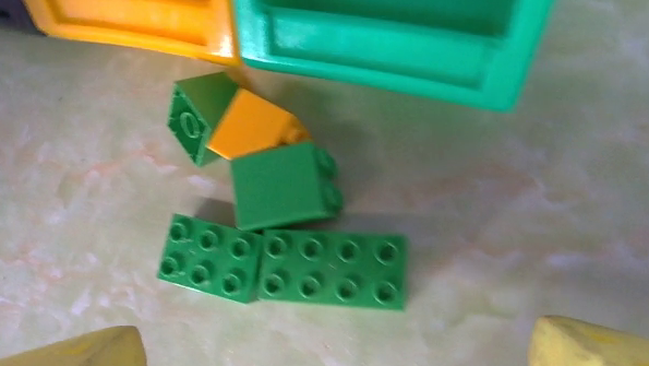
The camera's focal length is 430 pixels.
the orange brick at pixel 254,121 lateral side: left
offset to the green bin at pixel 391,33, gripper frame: right by 23 mm, up by 53 mm and forward by 108 mm
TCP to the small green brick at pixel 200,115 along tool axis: 119 mm
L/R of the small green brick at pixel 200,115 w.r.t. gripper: left
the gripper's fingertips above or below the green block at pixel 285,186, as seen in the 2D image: below
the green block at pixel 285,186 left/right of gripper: left
